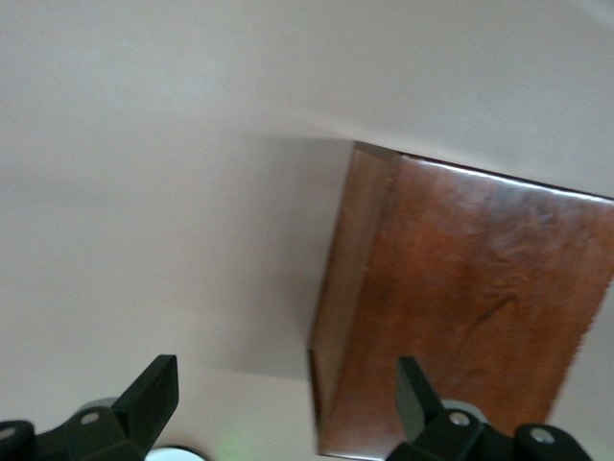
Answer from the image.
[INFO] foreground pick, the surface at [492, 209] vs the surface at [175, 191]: the surface at [492, 209]
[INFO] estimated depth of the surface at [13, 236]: 54.3 cm
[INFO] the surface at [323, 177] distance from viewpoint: 54.5 cm
